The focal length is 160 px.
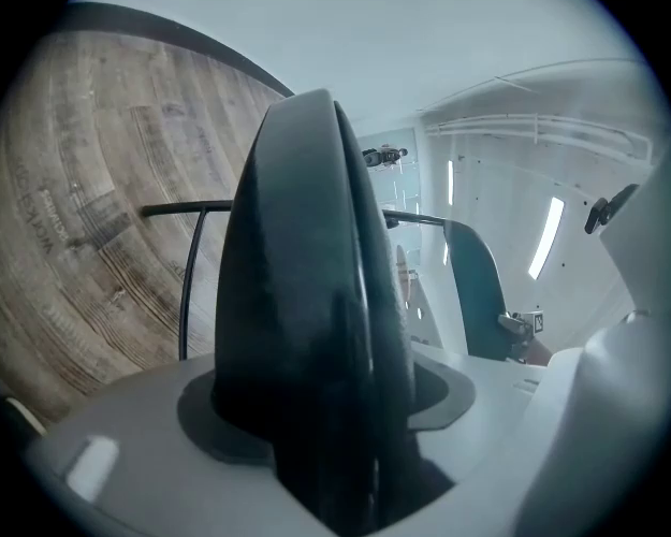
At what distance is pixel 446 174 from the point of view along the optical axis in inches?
156.19

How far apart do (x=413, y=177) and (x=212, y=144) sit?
530.2 centimetres

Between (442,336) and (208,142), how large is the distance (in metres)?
5.82

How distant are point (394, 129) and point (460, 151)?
193.8cm

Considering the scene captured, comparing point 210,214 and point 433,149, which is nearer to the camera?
point 210,214

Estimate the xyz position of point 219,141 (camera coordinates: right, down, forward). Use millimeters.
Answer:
(-402, -441, 393)

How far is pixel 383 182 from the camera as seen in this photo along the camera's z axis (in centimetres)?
441.5

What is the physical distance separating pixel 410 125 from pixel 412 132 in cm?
22.7

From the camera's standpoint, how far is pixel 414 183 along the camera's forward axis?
4.31 metres

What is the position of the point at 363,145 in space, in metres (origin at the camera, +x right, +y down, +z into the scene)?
(0.812, -3.484, 3.874)

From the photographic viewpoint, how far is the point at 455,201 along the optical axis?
4.20 metres

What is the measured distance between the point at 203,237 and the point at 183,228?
0.07 meters

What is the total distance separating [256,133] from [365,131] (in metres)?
4.49

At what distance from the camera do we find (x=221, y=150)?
40.9 cm

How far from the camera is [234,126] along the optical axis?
449mm

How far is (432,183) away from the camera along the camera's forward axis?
13.859ft

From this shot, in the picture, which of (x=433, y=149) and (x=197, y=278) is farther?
(x=433, y=149)

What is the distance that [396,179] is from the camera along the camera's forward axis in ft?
14.22

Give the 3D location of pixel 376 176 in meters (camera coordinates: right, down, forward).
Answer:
(1.229, -2.730, 4.344)

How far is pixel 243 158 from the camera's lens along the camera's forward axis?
518 mm
